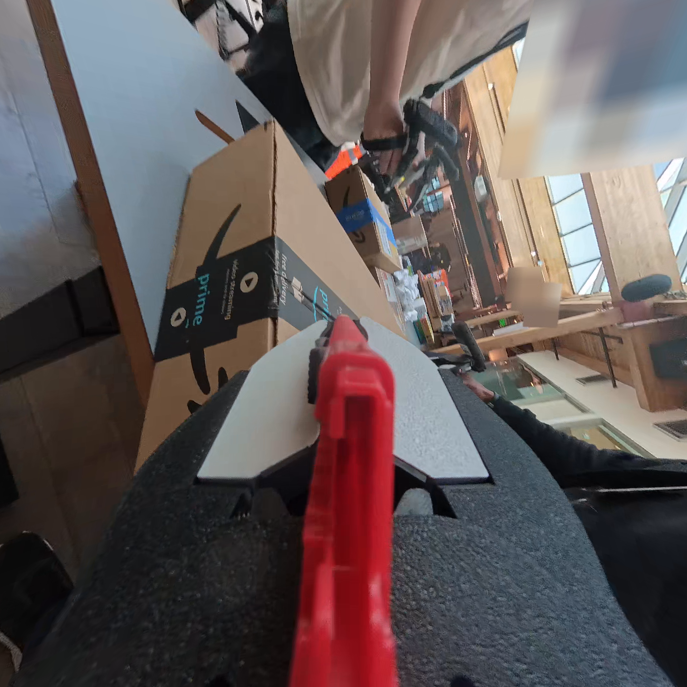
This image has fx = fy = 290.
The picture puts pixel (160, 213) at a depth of 29.8 cm.
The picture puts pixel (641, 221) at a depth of 334.8 cm.
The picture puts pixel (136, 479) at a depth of 6.3 cm.
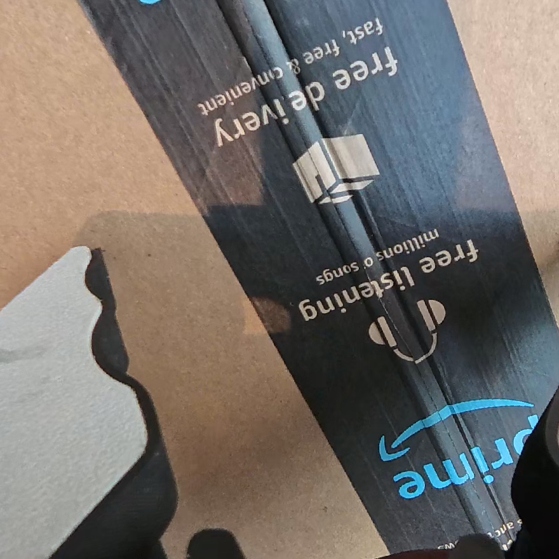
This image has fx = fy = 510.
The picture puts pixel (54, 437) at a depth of 7.7 cm.
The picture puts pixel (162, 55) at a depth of 11.6 cm.
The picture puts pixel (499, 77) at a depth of 10.7 cm.
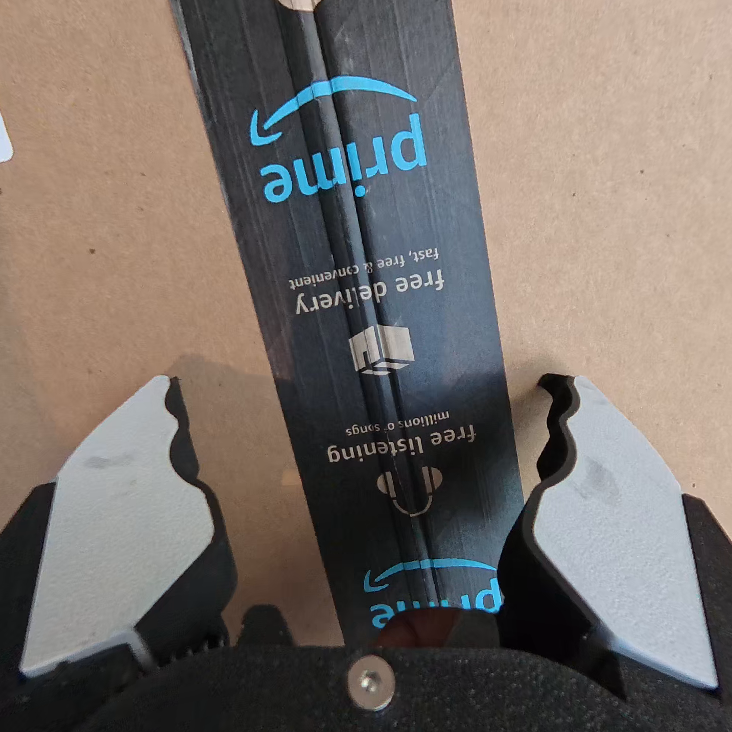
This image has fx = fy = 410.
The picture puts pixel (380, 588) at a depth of 14.7 cm.
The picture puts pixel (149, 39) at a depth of 12.1 cm.
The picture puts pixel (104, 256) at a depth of 12.7 cm.
